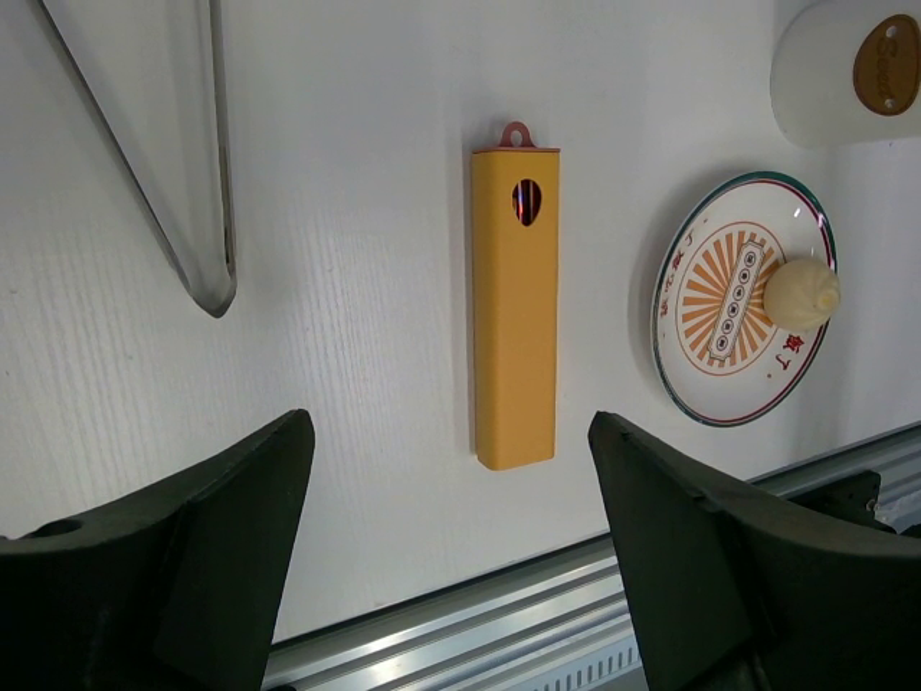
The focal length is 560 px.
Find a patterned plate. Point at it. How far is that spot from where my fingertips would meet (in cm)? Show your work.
Where the fingertips would meet: at (455, 423), depth ≈ 14.9 cm
Patterned plate: at (727, 363), depth ≈ 46.3 cm
Ahead = object depth − fingertip depth = 46.3 − 14.9 = 31.4 cm
Right of the fingertips ≈ 22.1 cm
Down from the fingertips ≈ -0.9 cm
Total distance = √(ahead² + right² + down²) = √(31.4² + 22.1² + (-0.9)²) = 38.4 cm
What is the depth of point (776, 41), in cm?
41.4
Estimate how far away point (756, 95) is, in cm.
41.8
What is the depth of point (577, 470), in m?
0.43
